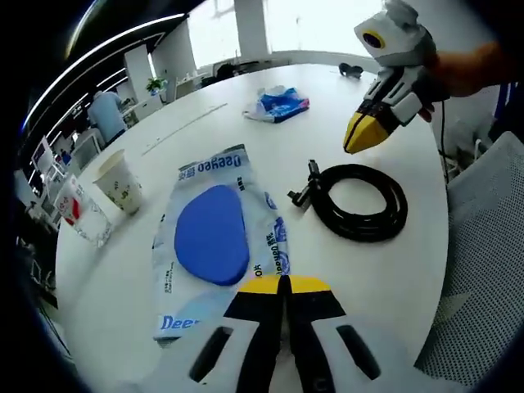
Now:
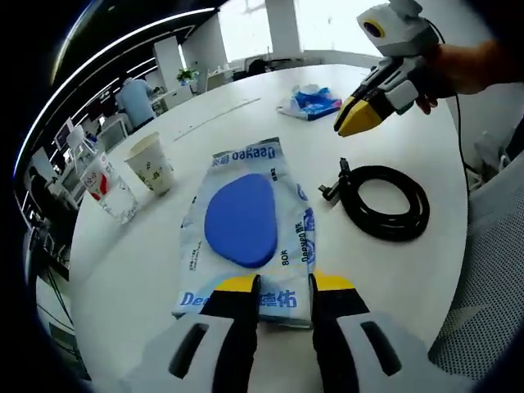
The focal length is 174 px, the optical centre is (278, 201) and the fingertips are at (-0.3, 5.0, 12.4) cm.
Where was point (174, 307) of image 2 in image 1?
[155, 332]
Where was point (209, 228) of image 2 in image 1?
[179, 246]
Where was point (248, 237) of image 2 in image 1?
[219, 254]
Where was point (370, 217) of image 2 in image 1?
[344, 220]
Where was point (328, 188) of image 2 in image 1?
[298, 194]
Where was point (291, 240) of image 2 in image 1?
[264, 254]
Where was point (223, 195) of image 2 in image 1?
[190, 210]
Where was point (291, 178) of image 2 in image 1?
[259, 187]
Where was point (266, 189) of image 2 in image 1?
[233, 200]
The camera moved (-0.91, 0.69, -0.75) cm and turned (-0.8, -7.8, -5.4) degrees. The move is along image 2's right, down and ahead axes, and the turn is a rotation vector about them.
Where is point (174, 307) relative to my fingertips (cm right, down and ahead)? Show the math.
Same point in image 1: (155, 332)
Lens distortion: too large to triangulate
Estimated depth ≈ 11.7 cm
Right of the camera ≈ -9.7 cm
Down from the camera ≈ 9.8 cm
From the fingertips = (right, down, depth) - fingertips = (-9.7, 9.8, 11.7) - (-0.3, 5.0, 12.4) = (-9.4, 4.8, -0.7) cm
Between the fingers? no
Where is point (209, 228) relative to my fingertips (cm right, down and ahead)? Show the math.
Same point in image 1: (179, 246)
Lens distortion: too large to triangulate
Estimated depth ≈ 16.1 cm
Right of the camera ≈ -6.9 cm
Down from the camera ≈ 2.6 cm
From the fingertips = (right, down, depth) - fingertips = (-6.9, 2.6, 16.1) - (-0.3, 5.0, 12.4) = (-6.6, -2.4, 3.7) cm
Between the fingers? no
